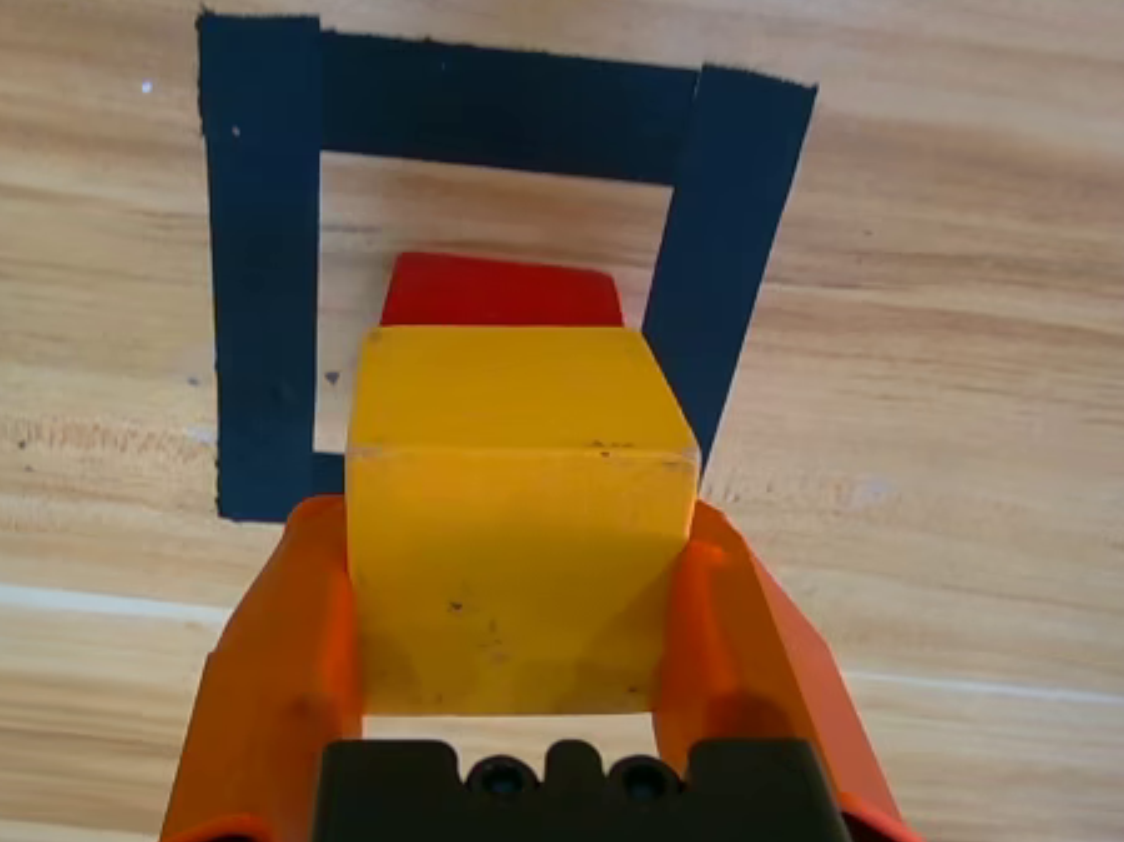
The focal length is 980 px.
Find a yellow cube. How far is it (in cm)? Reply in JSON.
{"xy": [520, 458], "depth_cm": 11.9}
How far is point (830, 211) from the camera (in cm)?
17.3
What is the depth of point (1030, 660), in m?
0.231
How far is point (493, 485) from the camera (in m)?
0.120
